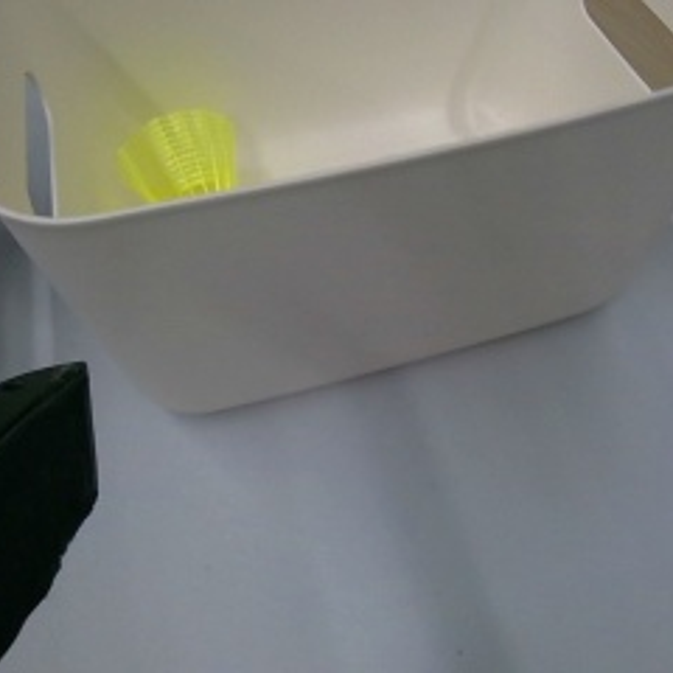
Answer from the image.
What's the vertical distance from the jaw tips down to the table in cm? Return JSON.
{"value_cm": 16.0}
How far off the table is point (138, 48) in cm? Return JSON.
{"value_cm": 7.8}
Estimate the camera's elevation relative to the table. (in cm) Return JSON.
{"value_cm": 26.2}
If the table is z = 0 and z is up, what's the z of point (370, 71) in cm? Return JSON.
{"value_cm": 3.9}
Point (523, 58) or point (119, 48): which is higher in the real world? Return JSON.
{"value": "point (119, 48)"}
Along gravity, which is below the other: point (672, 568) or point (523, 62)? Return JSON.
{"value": "point (672, 568)"}
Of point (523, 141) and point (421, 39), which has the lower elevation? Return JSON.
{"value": "point (421, 39)"}
